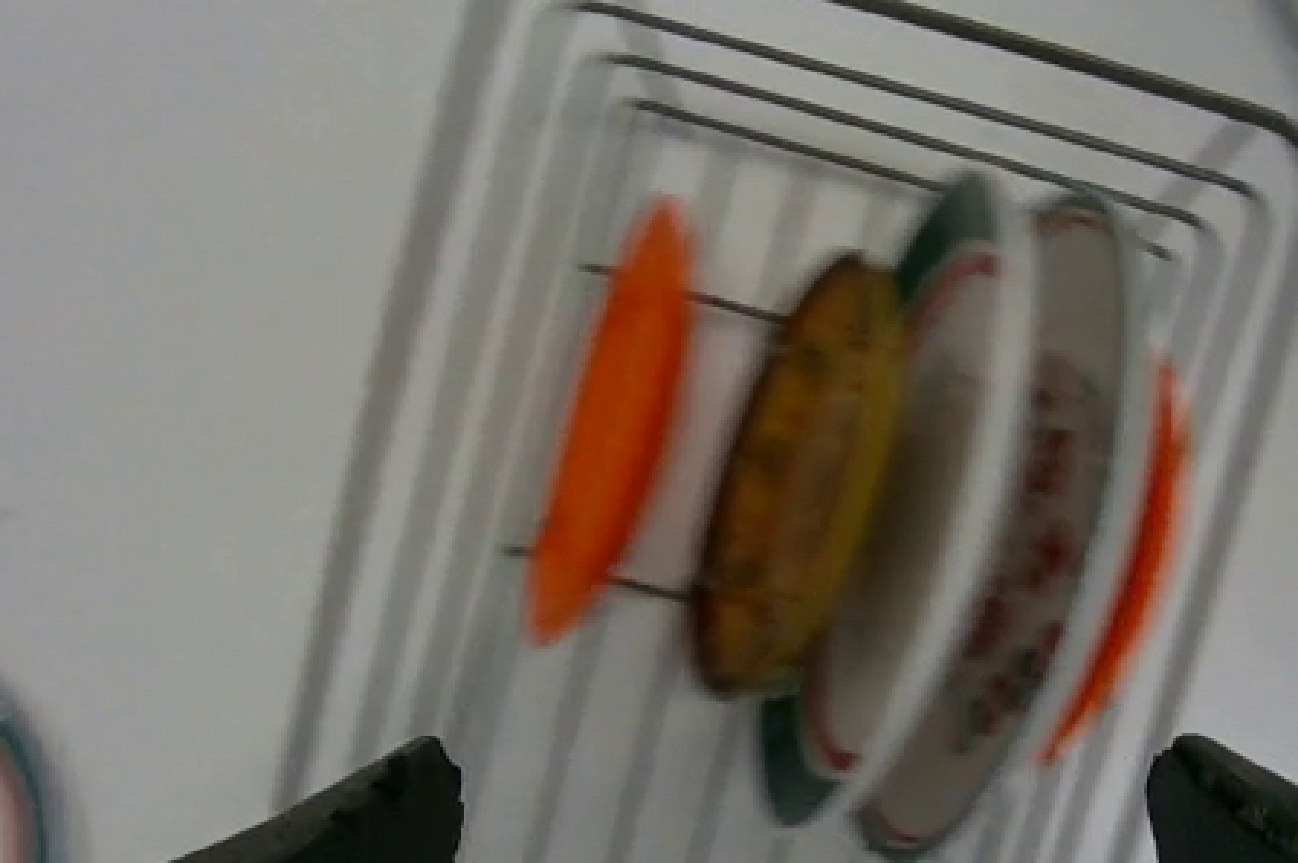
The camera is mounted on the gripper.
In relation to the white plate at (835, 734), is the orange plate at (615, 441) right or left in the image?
Left
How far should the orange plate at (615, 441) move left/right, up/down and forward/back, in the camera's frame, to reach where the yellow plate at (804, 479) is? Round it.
Right by 6 centimetres, down by 1 centimetre, forward by 0 centimetres
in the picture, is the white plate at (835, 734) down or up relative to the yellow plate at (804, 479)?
Down
